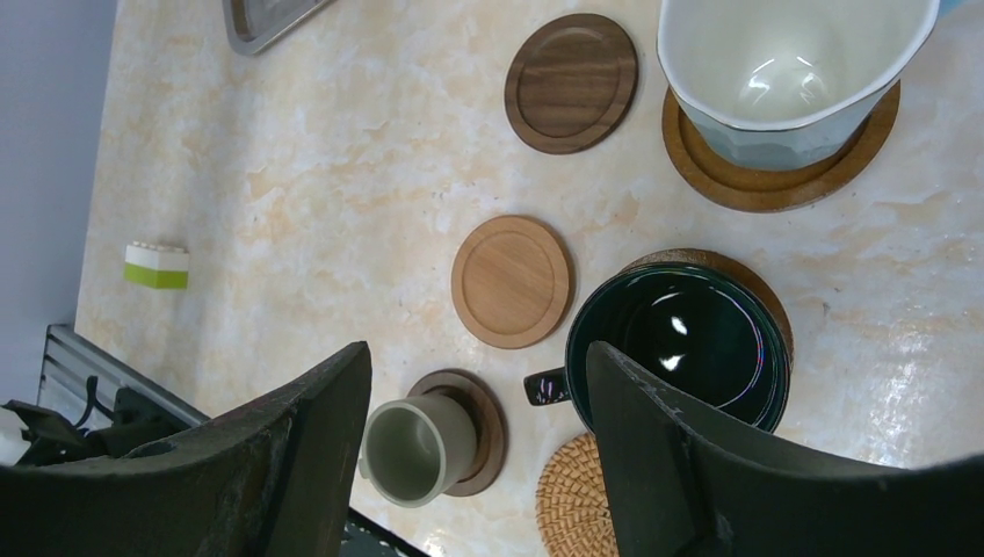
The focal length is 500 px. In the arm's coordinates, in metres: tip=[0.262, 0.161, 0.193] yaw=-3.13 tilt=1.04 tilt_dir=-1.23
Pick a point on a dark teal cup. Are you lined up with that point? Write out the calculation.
Dark teal cup: pixel (671, 312)
Spot straight below the gripper: (576, 341)
Gap right in the image ≈ 0.028 m
Gap up in the image ≈ 0.014 m
Image right, in the arm's axes = (cos(yaw), sin(yaw)) = (cos(-3.13), sin(-3.13)) = (-1.000, -0.012)
Image up, in the arm's axes = (-sin(yaw), cos(yaw)) = (0.012, -1.000)
Move = gap right * image right + gap up * image up = 0.028 * (-1.000, -0.012) + 0.014 * (0.012, -1.000) = (-0.028, -0.014) m
Goal = tip + move = (0.262, 0.161) + (-0.028, -0.014) = (0.234, 0.147) m
Distance to move = sqrt((-0.028)^2 + (-0.014)^2) = 0.031 m
Lined up (within 0.02 m)? 0.031 >= 0.02, so no
